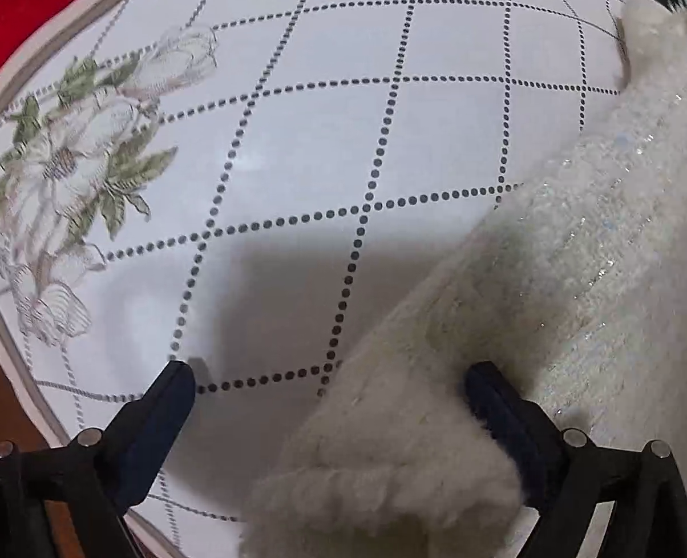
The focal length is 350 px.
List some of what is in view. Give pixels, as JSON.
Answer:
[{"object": "fluffy white garment", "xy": [610, 249]}, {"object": "white quilt", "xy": [324, 105]}]

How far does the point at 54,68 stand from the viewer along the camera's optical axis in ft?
0.451

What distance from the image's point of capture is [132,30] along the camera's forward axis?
5.54 inches

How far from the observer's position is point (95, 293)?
0.128 m

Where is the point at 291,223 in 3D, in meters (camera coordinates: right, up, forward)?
(-0.020, 0.021, 0.132)

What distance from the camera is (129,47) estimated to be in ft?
0.459

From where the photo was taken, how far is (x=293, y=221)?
132 millimetres

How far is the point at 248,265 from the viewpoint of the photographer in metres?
0.130

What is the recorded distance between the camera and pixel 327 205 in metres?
0.132

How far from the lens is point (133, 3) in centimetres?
14.2
